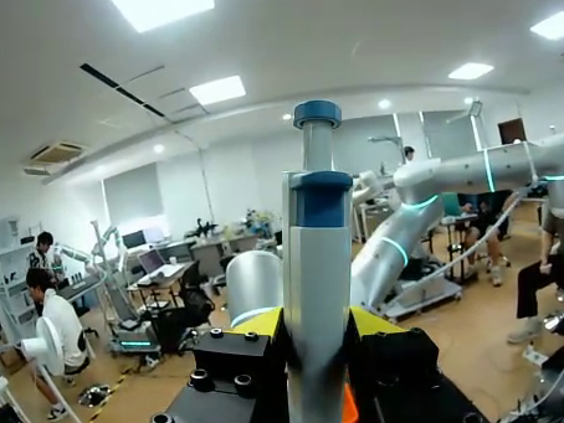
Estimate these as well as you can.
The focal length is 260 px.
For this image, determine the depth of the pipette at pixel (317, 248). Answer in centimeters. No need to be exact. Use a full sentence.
The camera is separated from the pipette at pixel (317, 248) by 8 centimetres.
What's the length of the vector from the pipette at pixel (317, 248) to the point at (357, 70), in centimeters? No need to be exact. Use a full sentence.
The estimated distance from the point at (357, 70) to the pipette at pixel (317, 248) is 352 centimetres.
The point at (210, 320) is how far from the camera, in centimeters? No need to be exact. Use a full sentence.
The estimated depth of the point at (210, 320) from the camera is 285 centimetres.
